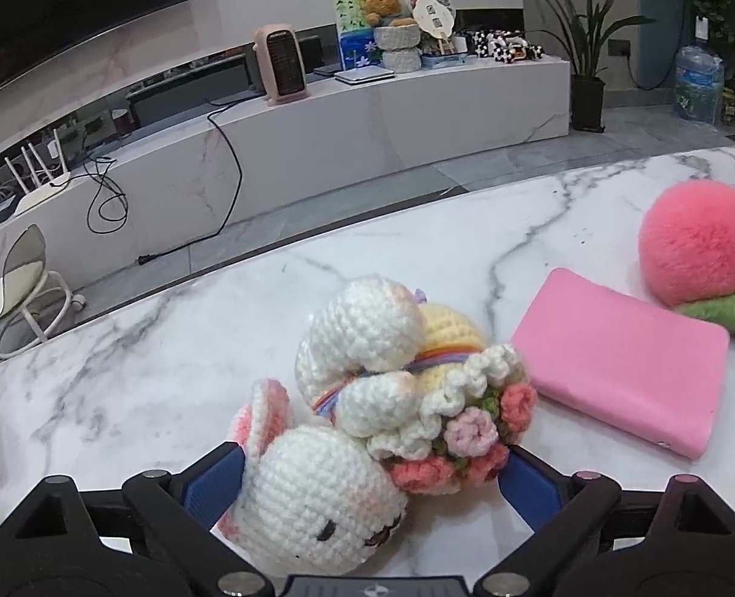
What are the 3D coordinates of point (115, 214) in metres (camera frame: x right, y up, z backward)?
(-0.710, 0.254, -1.124)

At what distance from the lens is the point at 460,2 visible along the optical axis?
4.526 feet

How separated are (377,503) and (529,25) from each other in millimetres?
1945

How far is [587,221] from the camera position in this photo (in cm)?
30.7

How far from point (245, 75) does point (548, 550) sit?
5.188 feet

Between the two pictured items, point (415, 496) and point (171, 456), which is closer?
point (415, 496)

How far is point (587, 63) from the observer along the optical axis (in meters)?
1.457

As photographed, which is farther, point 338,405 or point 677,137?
point 677,137

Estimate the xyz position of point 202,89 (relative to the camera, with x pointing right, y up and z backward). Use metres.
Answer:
(-0.542, 0.706, -1.316)

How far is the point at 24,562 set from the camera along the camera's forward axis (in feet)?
0.158

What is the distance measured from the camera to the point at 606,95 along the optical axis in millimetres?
1826

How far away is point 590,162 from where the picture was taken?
134.8cm

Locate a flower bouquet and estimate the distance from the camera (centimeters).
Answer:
[471, 432], 12.0 centimeters

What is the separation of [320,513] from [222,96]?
1.535 m

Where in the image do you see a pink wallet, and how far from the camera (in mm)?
[620, 358], 176 mm

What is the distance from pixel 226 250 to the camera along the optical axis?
1.188 metres

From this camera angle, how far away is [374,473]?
0.121 metres

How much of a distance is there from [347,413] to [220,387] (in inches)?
5.05

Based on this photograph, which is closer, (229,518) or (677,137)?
(229,518)
